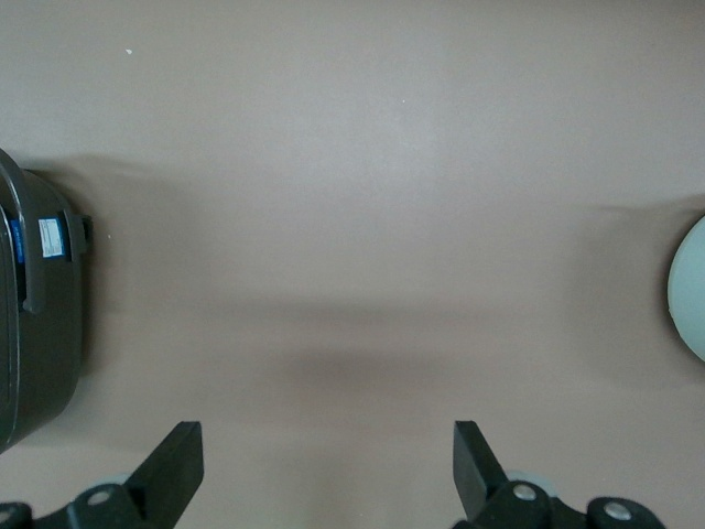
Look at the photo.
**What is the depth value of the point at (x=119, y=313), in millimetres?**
Around 604 mm.

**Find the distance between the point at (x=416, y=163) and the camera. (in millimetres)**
About 556 mm.

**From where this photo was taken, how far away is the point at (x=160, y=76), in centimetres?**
Around 55.5 cm.

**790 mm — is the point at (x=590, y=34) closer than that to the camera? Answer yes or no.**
Yes.

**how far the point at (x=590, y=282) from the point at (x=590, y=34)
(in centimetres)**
Approximately 31.3 cm.

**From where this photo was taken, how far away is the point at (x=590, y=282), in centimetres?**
About 56.8 cm from the camera.

